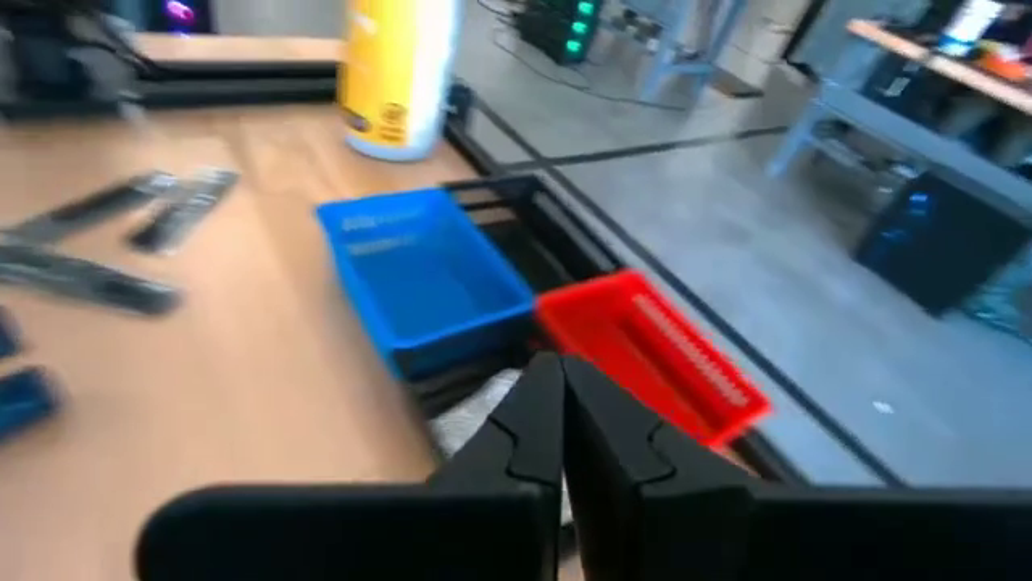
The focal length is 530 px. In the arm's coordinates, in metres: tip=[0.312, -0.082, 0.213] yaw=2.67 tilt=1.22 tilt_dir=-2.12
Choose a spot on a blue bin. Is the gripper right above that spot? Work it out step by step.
Blue bin: at (439, 292)
Where the gripper would land: below the image
Gap right in the image ≈ -0.025 m
Gap up in the image ≈ 0.261 m
Image right, in the arm's axes = (cos(yaw), sin(yaw)) = (cos(2.67), sin(2.67)) = (-0.891, 0.454)
Image up, in the arm's axes = (-sin(yaw), cos(yaw)) = (-0.454, -0.891)
Move = gap right × image right + gap up × image up = -0.025 × (-0.891, 0.454) + 0.261 × (-0.454, -0.891) = (-0.096, -0.244) m
Target = tip + move = (0.312, -0.082) + (-0.096, -0.244) = (0.216, -0.326) m
Length of the move = √((-0.096)² + (-0.244)²) = 0.262 m
Lined up (within 0.02 m)? 0.262 ≥ 0.02, so no
